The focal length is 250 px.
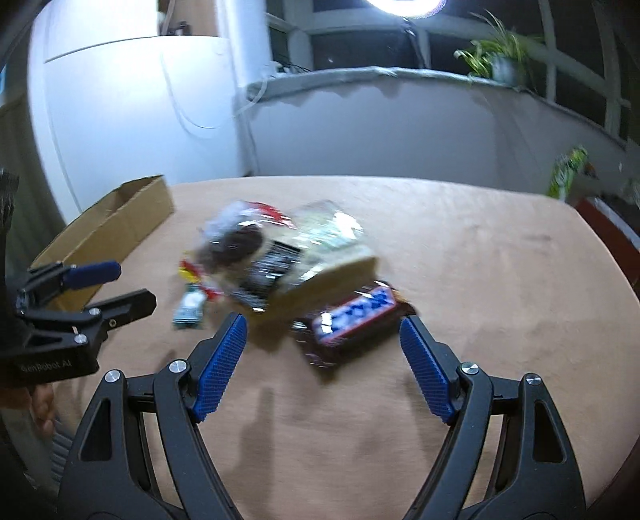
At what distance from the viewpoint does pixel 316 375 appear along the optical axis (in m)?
0.133

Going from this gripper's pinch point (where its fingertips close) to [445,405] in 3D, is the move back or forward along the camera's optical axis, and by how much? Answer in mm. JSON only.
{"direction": "back", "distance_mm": 68}

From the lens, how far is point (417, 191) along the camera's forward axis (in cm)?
30.9

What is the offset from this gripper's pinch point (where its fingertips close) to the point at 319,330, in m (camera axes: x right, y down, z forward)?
(-0.002, 0.009, 0.009)

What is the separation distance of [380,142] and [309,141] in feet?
0.751

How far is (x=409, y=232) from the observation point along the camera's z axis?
239 mm

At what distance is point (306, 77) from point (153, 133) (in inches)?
18.34

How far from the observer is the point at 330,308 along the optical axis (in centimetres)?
15.0

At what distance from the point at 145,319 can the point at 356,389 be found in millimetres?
186

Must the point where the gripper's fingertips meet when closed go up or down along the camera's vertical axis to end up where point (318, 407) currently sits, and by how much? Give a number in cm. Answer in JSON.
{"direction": "down", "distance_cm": 5.0}

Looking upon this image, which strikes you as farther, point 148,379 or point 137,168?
point 137,168

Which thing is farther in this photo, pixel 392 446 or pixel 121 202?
pixel 121 202

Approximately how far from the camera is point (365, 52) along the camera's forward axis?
1.057 metres

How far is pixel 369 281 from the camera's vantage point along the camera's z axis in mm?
181

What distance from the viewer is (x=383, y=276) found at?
0.639ft

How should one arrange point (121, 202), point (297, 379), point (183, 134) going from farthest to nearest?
point (183, 134)
point (121, 202)
point (297, 379)

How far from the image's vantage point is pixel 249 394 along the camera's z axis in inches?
4.94

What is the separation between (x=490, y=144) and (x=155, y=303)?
2.819ft

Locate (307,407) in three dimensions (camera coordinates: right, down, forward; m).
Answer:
(-0.008, 0.087, 0.117)

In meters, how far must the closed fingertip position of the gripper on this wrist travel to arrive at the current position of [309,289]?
0.036

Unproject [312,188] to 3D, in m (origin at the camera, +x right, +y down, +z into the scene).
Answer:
(-0.012, -0.091, 0.342)

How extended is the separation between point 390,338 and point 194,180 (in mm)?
642

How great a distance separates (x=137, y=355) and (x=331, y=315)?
16.1 centimetres

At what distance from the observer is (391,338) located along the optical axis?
0.486 feet

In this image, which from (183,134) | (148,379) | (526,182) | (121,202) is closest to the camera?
(148,379)

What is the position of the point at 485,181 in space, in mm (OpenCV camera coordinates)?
(536, -233, 653)
